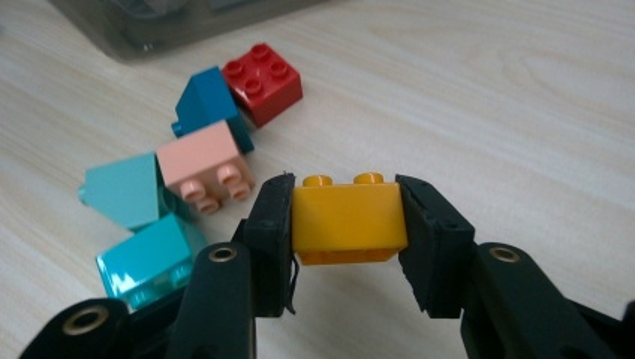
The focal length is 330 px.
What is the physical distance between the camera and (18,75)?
0.201 metres

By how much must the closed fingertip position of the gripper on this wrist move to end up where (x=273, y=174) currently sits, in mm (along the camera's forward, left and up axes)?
(51, 30, 11)

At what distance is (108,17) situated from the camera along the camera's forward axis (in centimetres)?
16.8

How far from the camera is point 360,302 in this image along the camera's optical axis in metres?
0.136

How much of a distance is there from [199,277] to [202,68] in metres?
0.166

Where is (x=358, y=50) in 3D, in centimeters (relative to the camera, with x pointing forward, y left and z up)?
(19.4, -2.6, 7.8)

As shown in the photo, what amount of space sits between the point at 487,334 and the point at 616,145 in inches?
6.16

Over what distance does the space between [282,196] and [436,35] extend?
0.165 meters

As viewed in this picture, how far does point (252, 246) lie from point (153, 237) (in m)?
0.066

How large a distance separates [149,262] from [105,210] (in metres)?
0.030

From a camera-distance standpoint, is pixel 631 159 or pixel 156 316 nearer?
pixel 156 316

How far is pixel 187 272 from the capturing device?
11.9cm

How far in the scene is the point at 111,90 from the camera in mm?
192

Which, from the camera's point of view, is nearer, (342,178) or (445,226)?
(445,226)

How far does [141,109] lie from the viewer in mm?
185

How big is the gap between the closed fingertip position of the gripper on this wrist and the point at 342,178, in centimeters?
4.9

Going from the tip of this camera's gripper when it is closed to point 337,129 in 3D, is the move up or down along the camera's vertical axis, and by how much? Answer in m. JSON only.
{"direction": "up", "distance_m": 0.035}

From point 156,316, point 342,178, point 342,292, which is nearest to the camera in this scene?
point 156,316

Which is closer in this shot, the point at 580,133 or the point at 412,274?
the point at 412,274

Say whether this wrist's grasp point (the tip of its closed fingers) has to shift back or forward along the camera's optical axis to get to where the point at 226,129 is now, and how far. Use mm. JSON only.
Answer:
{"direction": "forward", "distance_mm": 25}

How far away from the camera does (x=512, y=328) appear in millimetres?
51

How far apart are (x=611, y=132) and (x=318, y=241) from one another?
0.562 ft

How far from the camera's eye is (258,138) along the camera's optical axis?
17.2 cm

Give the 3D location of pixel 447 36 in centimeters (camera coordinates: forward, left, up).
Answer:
(19.5, -7.9, 8.7)

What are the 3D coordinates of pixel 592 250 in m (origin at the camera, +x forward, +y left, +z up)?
(0.140, -0.120, -0.030)

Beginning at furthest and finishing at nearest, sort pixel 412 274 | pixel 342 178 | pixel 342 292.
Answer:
pixel 342 178
pixel 342 292
pixel 412 274

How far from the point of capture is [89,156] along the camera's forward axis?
174 mm
